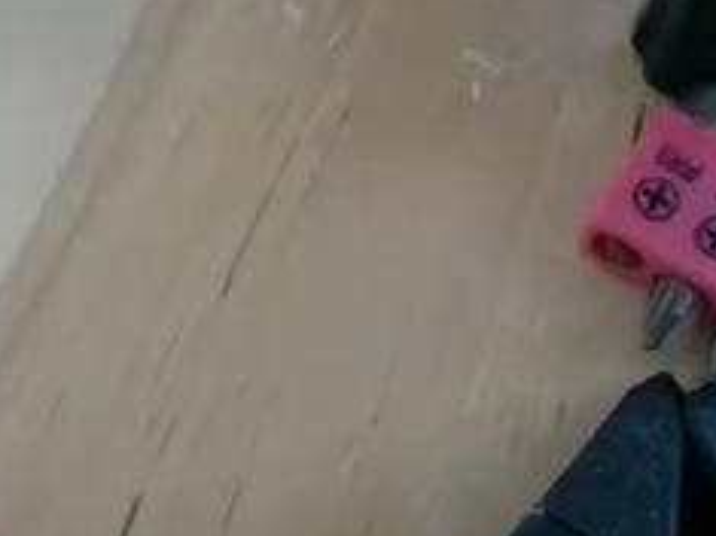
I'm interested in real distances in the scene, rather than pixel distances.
I want to know how far the spot at (266, 202) is from the spot at (409, 409).
2.5 centimetres
What is the distance between the camera and the spot at (266, 202)?
10.3 centimetres
Compute the depth of the spot at (74, 427) in camera coordinates.
9.8 centimetres
How far does the camera sit from the spot at (44, 62)?
10.8 centimetres
Could you work out the distance between the spot at (260, 528) and the spot at (44, 62)?
5.2 centimetres
Straight-line distance, the spot at (138, 519) to the spot at (586, 196)?
5.4 centimetres
how far away is the spot at (138, 519) from the camera in this shot
9.6 centimetres
From this vantage point, how far off is the spot at (260, 528)?
9.5 centimetres
